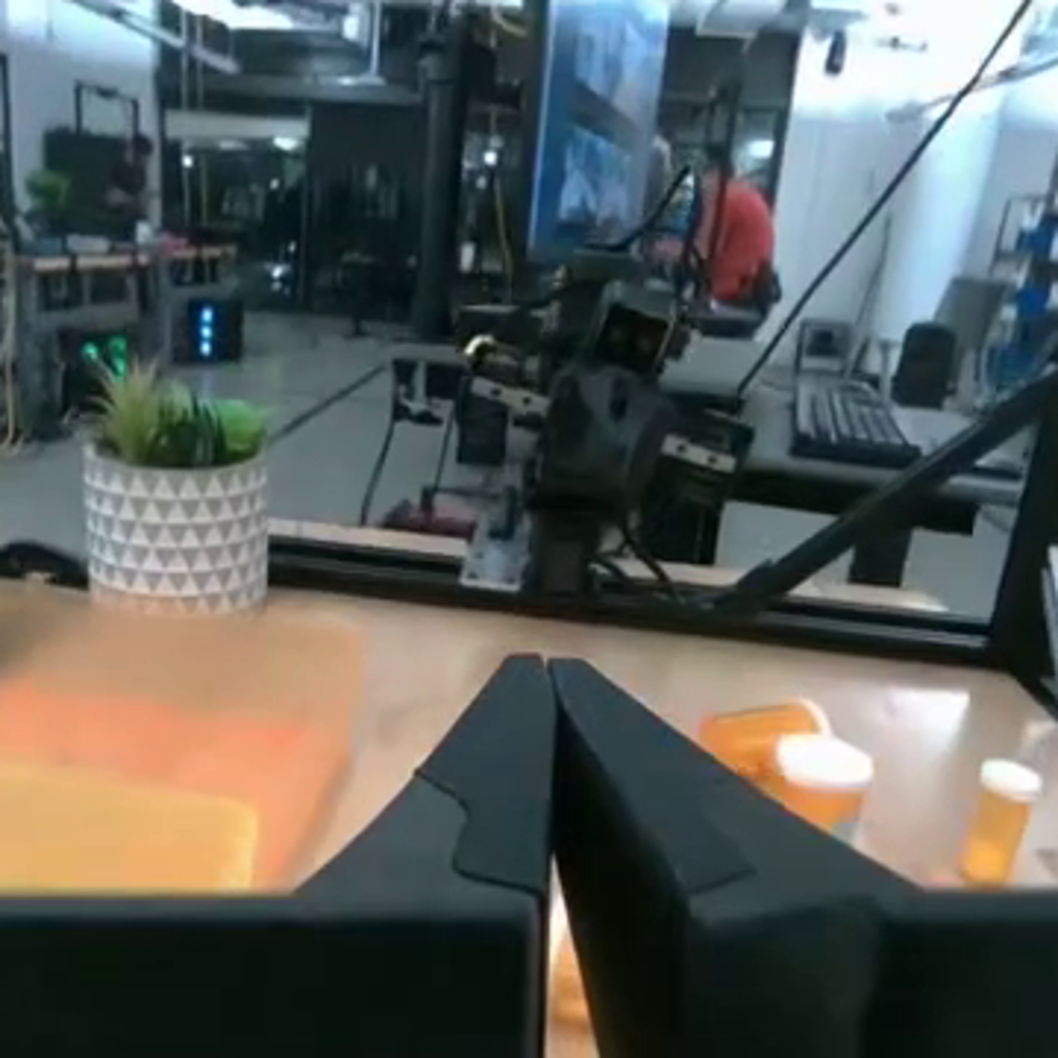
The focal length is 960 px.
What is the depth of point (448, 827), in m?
0.067
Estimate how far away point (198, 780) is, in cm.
51.0
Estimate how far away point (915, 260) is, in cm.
485.2
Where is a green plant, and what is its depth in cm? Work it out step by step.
Pixel: (177, 430)
Edges: (104, 417), (263, 417)
Span in pixels = 263 - 104 = 159 px
True span ≈ 11.1 cm
Distance from the camera = focal length * true span / span in pixels = 960 * 11.1 / 159 = 67.0 cm
